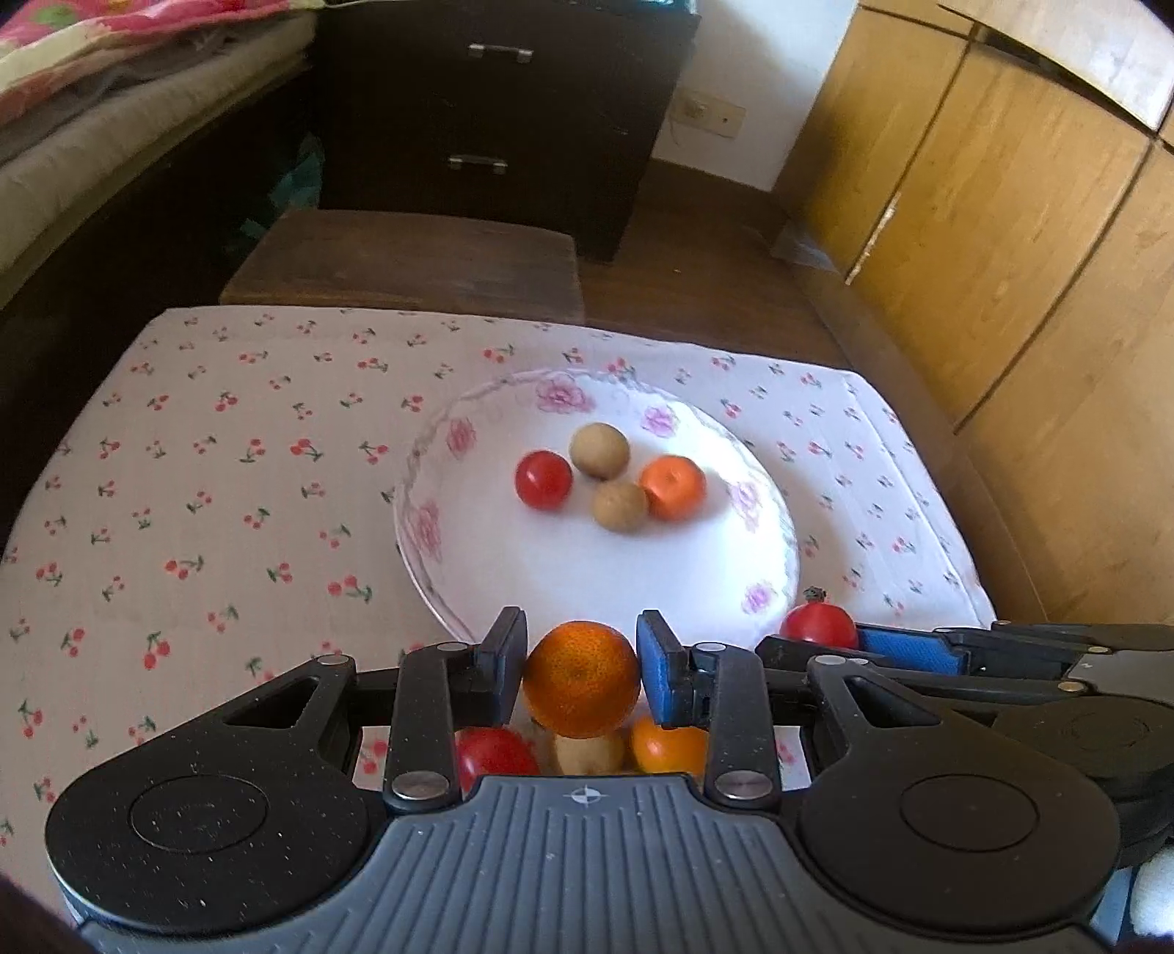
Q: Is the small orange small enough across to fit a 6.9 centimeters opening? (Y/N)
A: Y
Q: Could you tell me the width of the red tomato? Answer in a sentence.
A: The red tomato is approximately 2.8 centimeters in width.
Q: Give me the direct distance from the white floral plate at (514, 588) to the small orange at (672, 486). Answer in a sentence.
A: The distance from the white floral plate to the small orange is 9.2 centimeters.
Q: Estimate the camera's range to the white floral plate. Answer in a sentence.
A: Seen from the camera, the white floral plate lies at a depth of 23.6 centimeters.
